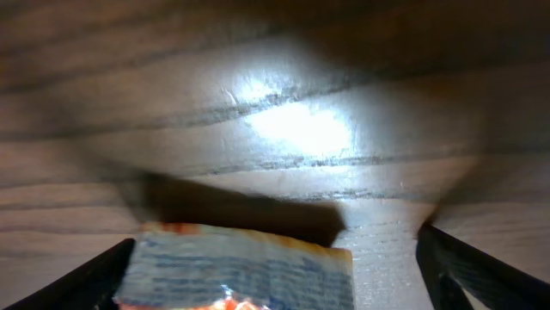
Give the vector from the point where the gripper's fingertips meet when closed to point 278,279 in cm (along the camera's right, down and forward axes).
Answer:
(0.2, 0.1, -1.5)

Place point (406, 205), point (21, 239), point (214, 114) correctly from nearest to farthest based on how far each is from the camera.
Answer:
point (214, 114)
point (406, 205)
point (21, 239)

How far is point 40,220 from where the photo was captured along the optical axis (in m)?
0.103

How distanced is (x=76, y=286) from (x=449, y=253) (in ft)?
0.304

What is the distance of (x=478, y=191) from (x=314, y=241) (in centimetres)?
5.5

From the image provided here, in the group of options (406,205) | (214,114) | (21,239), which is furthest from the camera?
(21,239)

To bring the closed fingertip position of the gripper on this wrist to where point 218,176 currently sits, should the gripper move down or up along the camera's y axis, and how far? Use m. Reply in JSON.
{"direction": "up", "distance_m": 0.028}

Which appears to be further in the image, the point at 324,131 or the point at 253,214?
the point at 253,214

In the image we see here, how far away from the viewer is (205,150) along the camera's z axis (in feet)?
0.244

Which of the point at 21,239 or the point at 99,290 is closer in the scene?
the point at 99,290

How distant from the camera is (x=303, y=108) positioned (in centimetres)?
6.4

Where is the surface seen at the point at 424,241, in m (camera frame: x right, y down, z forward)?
(0.048, 0.027, 0.087)

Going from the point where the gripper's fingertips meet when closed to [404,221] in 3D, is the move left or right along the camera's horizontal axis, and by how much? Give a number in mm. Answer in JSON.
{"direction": "right", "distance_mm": 44}

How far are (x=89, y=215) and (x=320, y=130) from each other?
8.8cm

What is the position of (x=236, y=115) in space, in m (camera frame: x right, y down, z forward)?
(-0.008, -0.009, 0.066)

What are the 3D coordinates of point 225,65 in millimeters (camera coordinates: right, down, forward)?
(-10, -18, 57)

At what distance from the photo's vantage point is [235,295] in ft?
0.248

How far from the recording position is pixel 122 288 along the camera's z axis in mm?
76

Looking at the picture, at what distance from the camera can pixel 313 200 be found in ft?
0.285

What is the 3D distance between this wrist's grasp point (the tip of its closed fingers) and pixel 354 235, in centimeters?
3.0

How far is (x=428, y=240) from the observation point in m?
0.084

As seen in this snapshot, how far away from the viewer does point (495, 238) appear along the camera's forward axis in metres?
0.097

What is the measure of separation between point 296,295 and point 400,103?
58mm

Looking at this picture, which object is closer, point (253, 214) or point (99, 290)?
point (99, 290)

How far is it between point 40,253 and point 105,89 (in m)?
0.106

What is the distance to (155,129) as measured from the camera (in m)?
0.070
